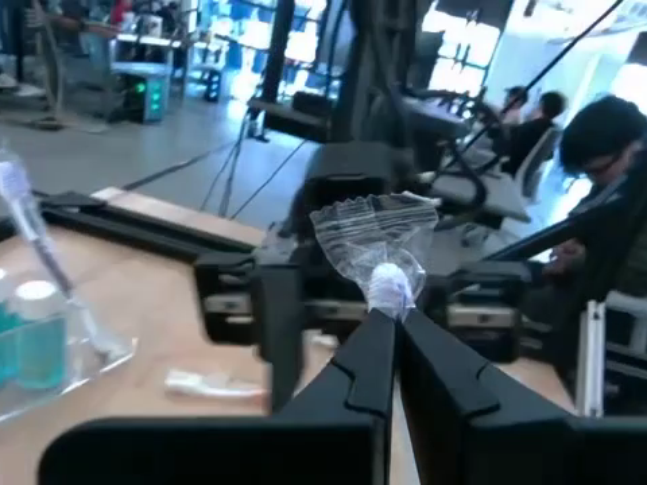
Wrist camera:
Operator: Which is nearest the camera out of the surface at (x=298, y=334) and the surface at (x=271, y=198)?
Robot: Of the surface at (x=271, y=198) and the surface at (x=298, y=334), the one nearer the lens is the surface at (x=298, y=334).
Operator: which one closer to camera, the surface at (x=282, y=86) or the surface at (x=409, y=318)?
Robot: Of the surface at (x=409, y=318) and the surface at (x=282, y=86), the one nearer the lens is the surface at (x=409, y=318).
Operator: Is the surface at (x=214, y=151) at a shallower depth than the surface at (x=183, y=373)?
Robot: nope
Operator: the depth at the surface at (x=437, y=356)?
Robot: The distance from the camera to the surface at (x=437, y=356) is 7.7 cm.
